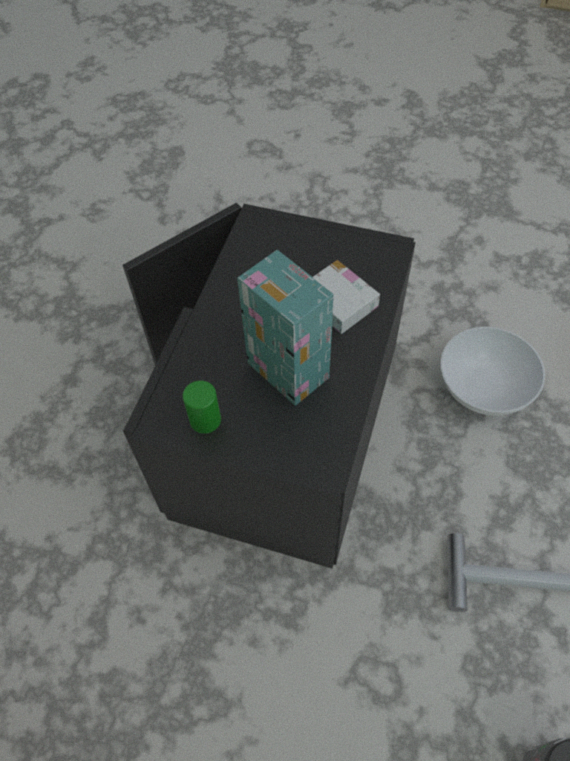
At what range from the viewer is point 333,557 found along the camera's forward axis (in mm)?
1002

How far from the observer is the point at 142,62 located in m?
1.75

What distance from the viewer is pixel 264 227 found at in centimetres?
105.4

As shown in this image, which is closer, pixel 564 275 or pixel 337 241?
pixel 337 241

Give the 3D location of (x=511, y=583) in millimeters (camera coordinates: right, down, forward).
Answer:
(331, 297, 1010)

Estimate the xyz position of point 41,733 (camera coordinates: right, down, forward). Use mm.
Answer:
(-329, 476, 935)

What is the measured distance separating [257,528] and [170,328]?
384 millimetres

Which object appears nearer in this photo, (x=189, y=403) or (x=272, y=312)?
(x=272, y=312)

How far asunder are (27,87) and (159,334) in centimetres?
94.2

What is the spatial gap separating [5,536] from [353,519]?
0.55 metres

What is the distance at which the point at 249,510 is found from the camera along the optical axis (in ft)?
3.10

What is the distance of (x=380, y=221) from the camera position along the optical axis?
56.47 inches

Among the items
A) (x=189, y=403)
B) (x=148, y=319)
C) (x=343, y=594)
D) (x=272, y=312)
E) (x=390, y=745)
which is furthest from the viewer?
(x=148, y=319)

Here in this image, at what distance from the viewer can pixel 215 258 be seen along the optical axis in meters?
1.13

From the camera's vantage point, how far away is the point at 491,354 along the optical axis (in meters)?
1.23

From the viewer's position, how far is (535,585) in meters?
1.01

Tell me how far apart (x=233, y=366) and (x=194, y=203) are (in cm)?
67.4
